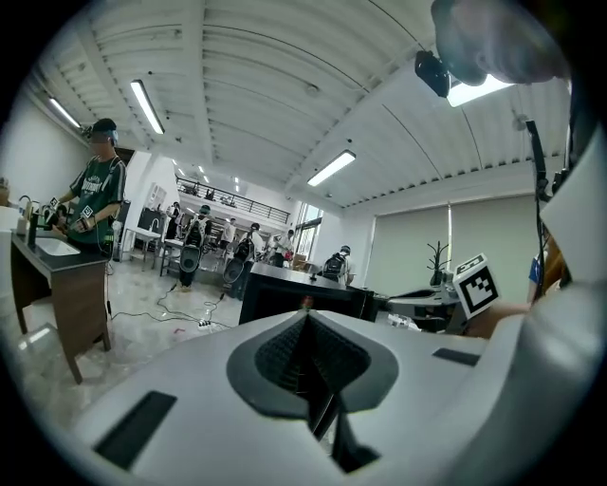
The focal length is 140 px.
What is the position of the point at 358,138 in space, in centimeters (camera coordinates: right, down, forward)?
(74.2, -139.8, 159.2)

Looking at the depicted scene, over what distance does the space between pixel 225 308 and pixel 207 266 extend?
134.4 centimetres

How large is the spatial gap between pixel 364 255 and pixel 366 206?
119.5cm

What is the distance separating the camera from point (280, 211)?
468.5 centimetres

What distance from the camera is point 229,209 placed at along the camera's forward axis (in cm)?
425.0

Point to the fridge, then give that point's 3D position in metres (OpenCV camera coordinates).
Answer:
[285, 299], at (-0.069, 0.213, 0.511)

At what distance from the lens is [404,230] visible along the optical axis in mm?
2502

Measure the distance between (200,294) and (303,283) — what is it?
2.675 metres

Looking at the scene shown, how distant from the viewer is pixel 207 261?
2896mm

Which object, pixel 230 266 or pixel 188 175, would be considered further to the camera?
pixel 188 175

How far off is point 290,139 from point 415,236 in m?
2.764

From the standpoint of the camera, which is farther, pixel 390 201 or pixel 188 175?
pixel 188 175

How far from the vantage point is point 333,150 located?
1956 mm

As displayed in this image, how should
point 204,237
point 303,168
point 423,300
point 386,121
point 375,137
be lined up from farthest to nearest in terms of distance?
point 303,168
point 204,237
point 375,137
point 386,121
point 423,300

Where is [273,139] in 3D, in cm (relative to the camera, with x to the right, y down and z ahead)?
(-47.3, -164.8, 196.0)

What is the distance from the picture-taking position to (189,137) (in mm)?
1953

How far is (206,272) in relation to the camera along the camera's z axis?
277.5 centimetres

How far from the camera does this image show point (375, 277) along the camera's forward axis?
9.520ft
